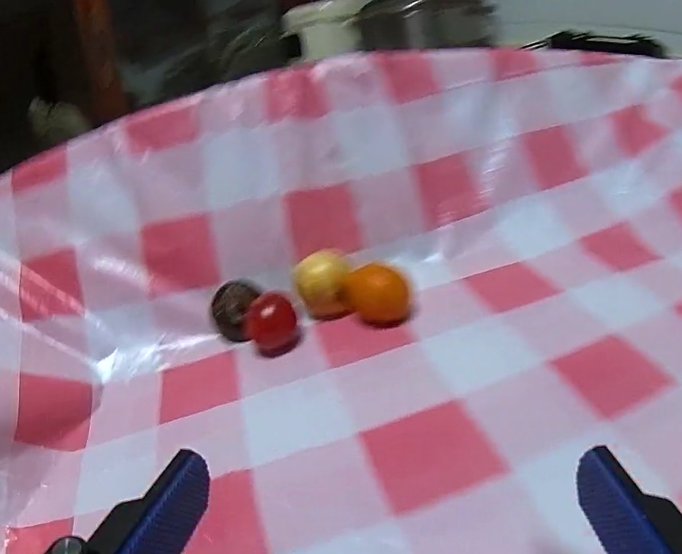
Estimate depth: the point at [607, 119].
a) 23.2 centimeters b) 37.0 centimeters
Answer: b
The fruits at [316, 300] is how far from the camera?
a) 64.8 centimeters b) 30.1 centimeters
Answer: b
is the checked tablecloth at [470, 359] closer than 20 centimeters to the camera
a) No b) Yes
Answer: a
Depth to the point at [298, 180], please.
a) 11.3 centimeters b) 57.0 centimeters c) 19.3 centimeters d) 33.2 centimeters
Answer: d
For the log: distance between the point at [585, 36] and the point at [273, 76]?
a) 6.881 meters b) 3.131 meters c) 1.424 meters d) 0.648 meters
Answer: d
